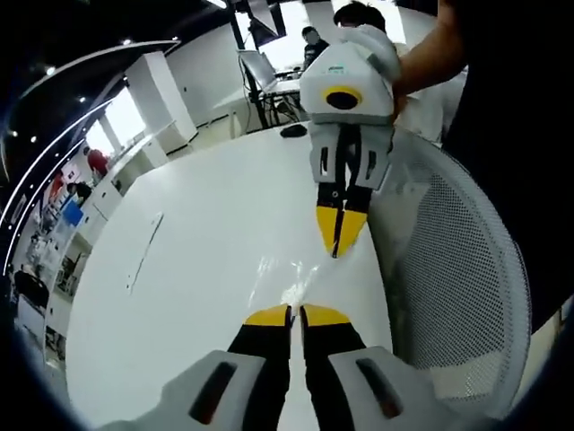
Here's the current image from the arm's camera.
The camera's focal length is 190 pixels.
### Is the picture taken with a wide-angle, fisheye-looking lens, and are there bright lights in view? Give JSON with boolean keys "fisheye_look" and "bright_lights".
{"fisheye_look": true, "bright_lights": true}

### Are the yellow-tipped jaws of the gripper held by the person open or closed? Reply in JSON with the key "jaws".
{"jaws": "closed"}

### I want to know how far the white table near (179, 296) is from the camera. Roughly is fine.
About 12 inches from the camera.

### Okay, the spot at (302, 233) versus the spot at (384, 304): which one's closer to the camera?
The closer one is the spot at (384, 304).

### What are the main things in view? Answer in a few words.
Two grippers, white table, mesh-sided object, people, background desks

